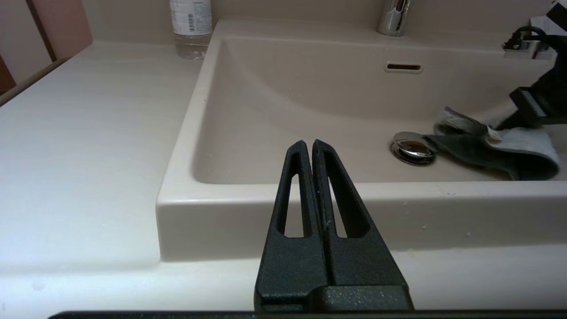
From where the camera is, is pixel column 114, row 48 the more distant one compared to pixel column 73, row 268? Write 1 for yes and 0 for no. 1
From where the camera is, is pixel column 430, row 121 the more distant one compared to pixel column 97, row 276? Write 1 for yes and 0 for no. 1
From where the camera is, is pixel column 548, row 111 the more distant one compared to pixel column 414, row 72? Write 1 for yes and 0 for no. 0
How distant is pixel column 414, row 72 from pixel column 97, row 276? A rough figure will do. The real-world distance between pixel column 97, row 276 and pixel column 414, row 72 is approximately 513 millimetres.
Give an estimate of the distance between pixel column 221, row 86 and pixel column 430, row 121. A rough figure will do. The direct distance between pixel column 221, row 86 and pixel column 430, row 121 works out to 385 millimetres.
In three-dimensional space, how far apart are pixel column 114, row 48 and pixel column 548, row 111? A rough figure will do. From pixel column 114, row 48 to pixel column 548, row 111 it is 656 millimetres.
